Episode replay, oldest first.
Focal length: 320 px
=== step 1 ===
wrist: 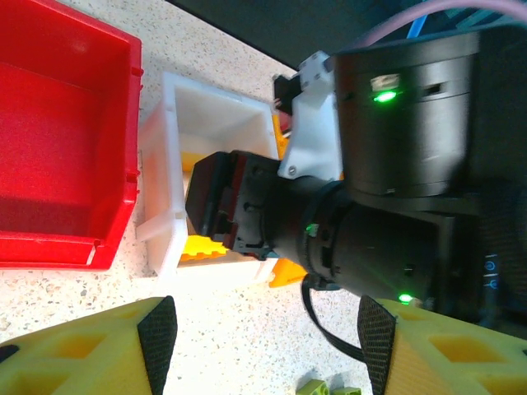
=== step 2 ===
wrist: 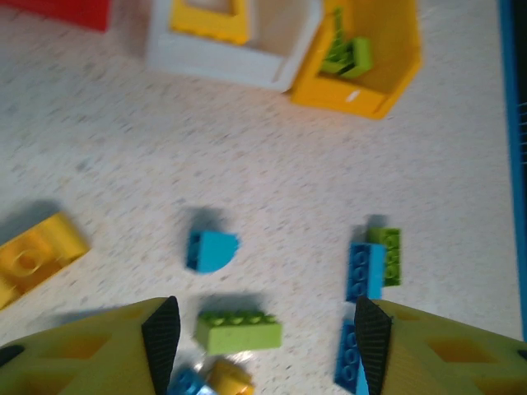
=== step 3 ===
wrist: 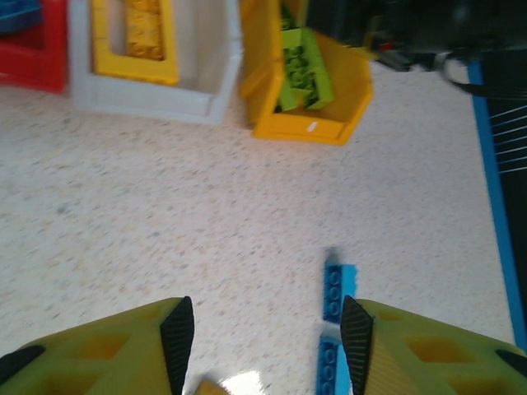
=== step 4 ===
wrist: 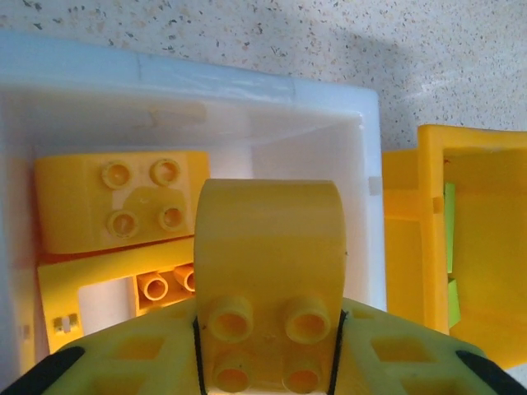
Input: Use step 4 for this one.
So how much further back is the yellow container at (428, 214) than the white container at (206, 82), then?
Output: Roughly 54 mm.
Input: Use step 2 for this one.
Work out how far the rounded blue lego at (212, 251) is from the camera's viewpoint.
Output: That's 235 mm.
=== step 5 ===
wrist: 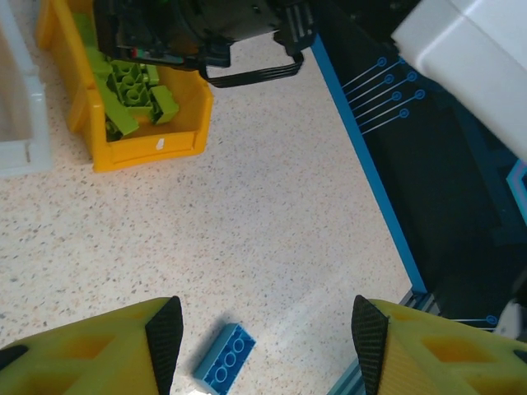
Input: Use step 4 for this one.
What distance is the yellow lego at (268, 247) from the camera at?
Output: Estimated at 68 mm.
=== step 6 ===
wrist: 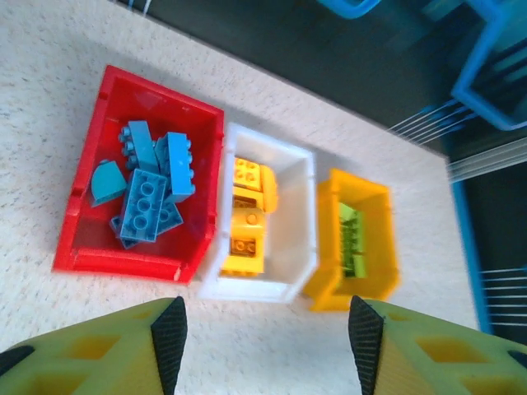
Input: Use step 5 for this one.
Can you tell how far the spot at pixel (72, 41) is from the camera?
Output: That's 253 mm.
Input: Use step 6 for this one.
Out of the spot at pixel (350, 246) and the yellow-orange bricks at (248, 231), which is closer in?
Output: The yellow-orange bricks at (248, 231) are closer.
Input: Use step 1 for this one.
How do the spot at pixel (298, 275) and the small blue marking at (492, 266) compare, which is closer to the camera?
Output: Should be the small blue marking at (492, 266).
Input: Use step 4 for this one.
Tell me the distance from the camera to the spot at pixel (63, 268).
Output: About 102 mm.
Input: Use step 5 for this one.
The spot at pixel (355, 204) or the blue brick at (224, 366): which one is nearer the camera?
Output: Looks like the blue brick at (224, 366).
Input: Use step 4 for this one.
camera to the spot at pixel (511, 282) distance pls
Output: Around 205 mm.
